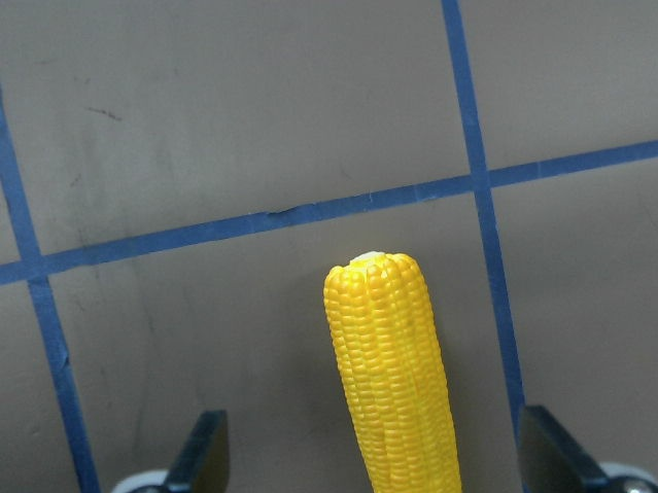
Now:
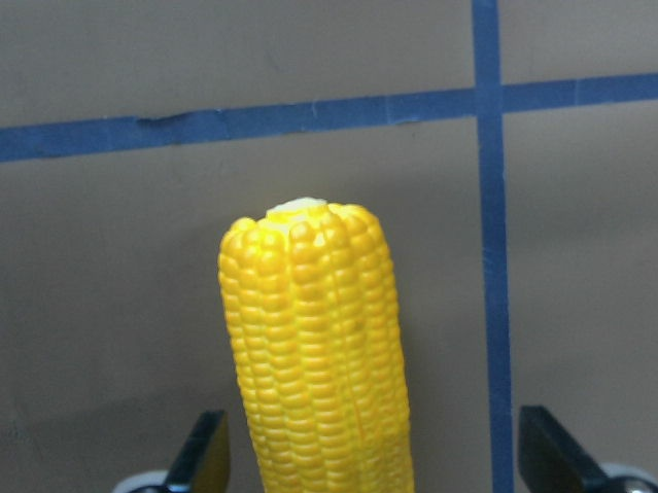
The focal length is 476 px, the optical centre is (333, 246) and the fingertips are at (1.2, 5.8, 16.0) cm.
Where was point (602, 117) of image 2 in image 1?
[559, 184]
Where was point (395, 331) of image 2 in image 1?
[433, 328]
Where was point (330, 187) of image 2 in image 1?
[384, 246]
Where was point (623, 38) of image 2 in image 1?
[566, 133]
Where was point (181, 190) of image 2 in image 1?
[294, 253]
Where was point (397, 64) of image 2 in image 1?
[419, 165]
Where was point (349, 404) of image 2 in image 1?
[408, 371]
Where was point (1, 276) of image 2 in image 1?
[190, 312]
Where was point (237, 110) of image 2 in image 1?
[325, 202]
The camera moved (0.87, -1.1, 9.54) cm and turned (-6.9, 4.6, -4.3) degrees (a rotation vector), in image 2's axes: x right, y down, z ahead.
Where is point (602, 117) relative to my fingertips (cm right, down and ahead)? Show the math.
In image 1: (559, 184)
Lens distortion: small
Without the rotation = (559, 184) rotated by (6.9, -4.6, 4.3) degrees = (524, 143)
Parallax in x = 524 - 602 = -78 px
Pixels from centre = 524 - 333 = 191 px
Depth = (focal length × move right - pixels from centre × move ahead) / parallax = (476 × 0.87 - 191 × 9.54) / (-78) = (414.12 - 1822.14) / (-78) = -1408.02 / (-78) = 18.1 cm
Right of the camera = (x - centre x) × depth / focal length = (602 - 333) × 18.1 / 476 = 10.2 cm
Down from the camera = (y - centre y) × depth / focal length = (117 - 246) × 18.1 / 476 = -4.9 cm
From the fingertips = (right, down, depth) - fingertips = (10.2, -4.9, 18.1) - (1.2, 5.8, 16.0) = (9.0, -10.7, 2.1) cm
Would the fingertips close on that exact spot? no
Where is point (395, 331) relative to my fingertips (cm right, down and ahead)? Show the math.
In image 1: (433, 328)
Lens distortion: small
Without the rotation = (433, 328) rotated by (6.9, -4.6, 4.3) degrees = (388, 275)
Parallax in y = 275 - 331 = -56 px
Pixels from centre = 275 - 246 = 29 px
Depth = (focal length × move down - pixels from centre × move ahead) / parallax = (476 × (-1.1) - 29 × 9.54) / (-56) = (-523.6 - 276.66) / (-56) = -800.26 / (-56) = 14.3 cm
Right of the camera = (x - centre x) × depth / focal length = (395 - 333) × 14.3 / 476 = 1.9 cm
Down from the camera = (y - centre y) × depth / focal length = (331 - 246) × 14.3 / 476 = 2.6 cm
From the fingertips = (right, down, depth) - fingertips = (1.9, 2.6, 14.3) - (1.2, 5.8, 16.0) = (0.7, -3.2, -1.7) cm
Would the fingertips close on that exact spot? no
